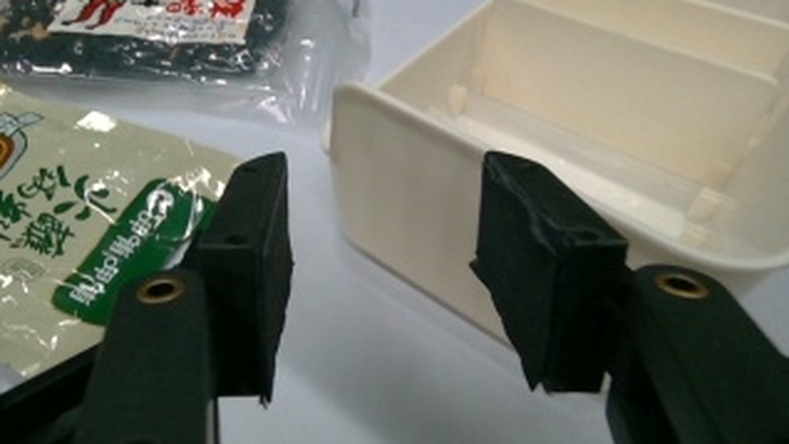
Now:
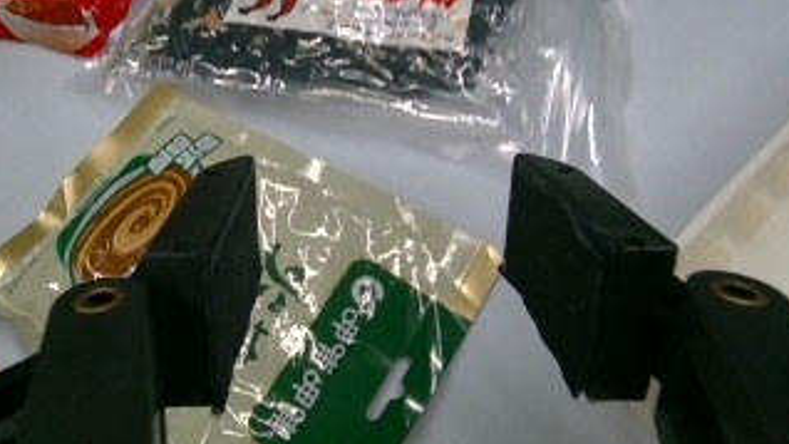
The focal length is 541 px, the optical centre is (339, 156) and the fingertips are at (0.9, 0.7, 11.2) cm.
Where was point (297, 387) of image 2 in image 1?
[98, 269]
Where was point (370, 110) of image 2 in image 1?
[169, 85]
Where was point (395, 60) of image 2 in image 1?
[190, 51]
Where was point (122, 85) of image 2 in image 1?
out of view
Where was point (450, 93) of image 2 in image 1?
[231, 69]
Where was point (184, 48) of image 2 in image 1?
[11, 51]
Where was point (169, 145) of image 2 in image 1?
out of view
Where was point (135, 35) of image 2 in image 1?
out of view
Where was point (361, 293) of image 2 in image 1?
[154, 201]
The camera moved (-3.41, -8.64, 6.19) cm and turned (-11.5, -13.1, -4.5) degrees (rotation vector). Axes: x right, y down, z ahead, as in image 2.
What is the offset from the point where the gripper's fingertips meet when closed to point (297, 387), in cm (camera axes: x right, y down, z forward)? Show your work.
In image 1: (98, 269)
Lens distortion: small
Without the rotation = (98, 269) rotated by (11.5, 13.1, 4.5) degrees = (235, 142)
Parallax in y = 142 − 387 = -245 px
Pixels from centre = 142 − 156 = -14 px
Depth = (focal length × move down − pixels from centre × move ahead) ÷ parallax = (541 × (-8.64) − (-14) × 6.19) ÷ (-245) = (-4674.24 − (-86.66)) ÷ (-245) = -4587.58 ÷ (-245) = 18.7 cm
Right of the camera = (x − centre x) × depth ÷ focal length = (297 − 339) × 18.7 ÷ 541 = -1.5 cm
Down from the camera = (y − centre y) × depth ÷ focal length = (387 − 156) × 18.7 ÷ 541 = 8.0 cm
From the fingertips = (right, down, depth) − fingertips = (-1.5, 8.0, 18.7) − (0.9, 0.7, 11.2) = (-2.4, 7.3, 7.5) cm
Is that point where the fingertips would close? no
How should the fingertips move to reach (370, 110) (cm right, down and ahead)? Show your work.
In image 1: (169, 85)
Lens distortion: small
Without the rotation = (169, 85) rotated by (11.5, 13.1, 4.5) degrees = (304, -33)
Parallax in y = -33 − 110 = -143 px
Pixels from centre = -33 − 156 = -189 px
Depth = (focal length × move down − pixels from centre × move ahead) ÷ parallax = (541 × (-8.64) − (-189) × 6.19) ÷ (-143) = (-4674.24 − (-1169.91)) ÷ (-143) = -3504.33 ÷ (-143) = 24.5 cm
Right of the camera = (x − centre x) × depth ÷ focal length = (370 − 339) × 24.5 ÷ 541 = 1.4 cm
Down from the camera = (y − centre y) × depth ÷ focal length = (110 − 156) × 24.5 ÷ 541 = -2.1 cm
From the fingertips = (right, down, depth) − fingertips = (1.4, -2.1, 24.5) − (0.9, 0.7, 11.2) = (0.5, -2.8, 13.3) cm
Is that point where the fingertips would close? no
